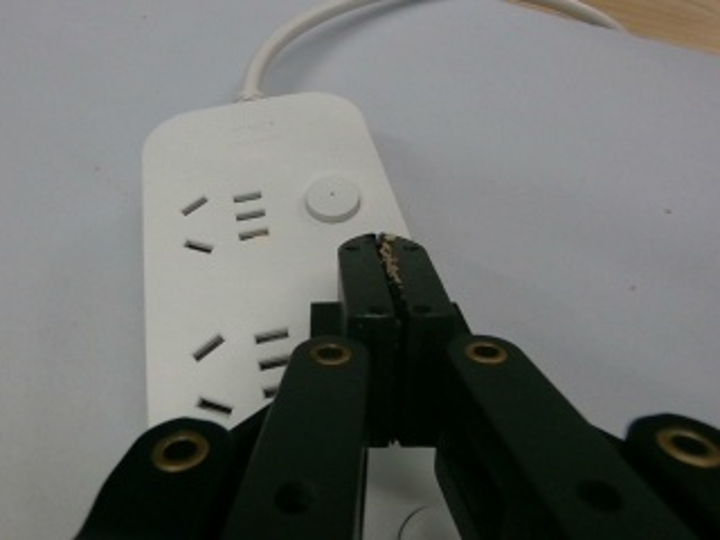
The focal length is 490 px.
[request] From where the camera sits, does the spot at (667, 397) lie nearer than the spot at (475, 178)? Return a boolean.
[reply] true
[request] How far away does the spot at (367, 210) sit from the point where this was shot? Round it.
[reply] Maybe 5 inches.
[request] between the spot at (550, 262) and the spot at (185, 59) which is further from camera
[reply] That would be the spot at (185, 59).
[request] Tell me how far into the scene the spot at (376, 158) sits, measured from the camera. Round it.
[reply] Somewhere near 6 inches.
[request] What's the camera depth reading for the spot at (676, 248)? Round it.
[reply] It's about 7 inches away.
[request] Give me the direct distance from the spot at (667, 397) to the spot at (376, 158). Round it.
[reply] Estimated: 4 inches.
